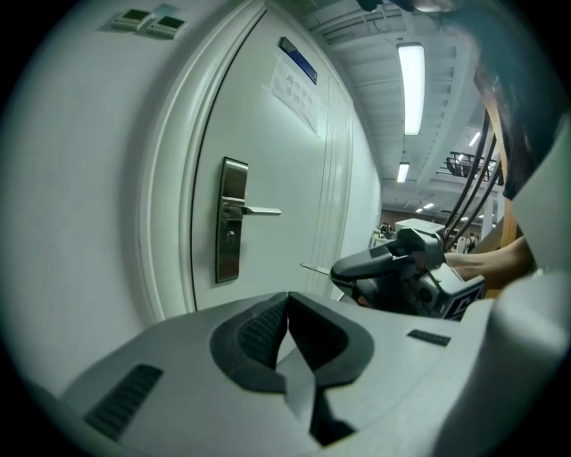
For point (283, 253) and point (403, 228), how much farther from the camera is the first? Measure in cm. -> 37 centimetres
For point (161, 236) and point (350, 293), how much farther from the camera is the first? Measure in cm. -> 5 centimetres
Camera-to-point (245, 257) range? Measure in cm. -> 40 centimetres
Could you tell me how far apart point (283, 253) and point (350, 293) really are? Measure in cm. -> 38 centimetres
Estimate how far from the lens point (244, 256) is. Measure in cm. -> 40 centimetres
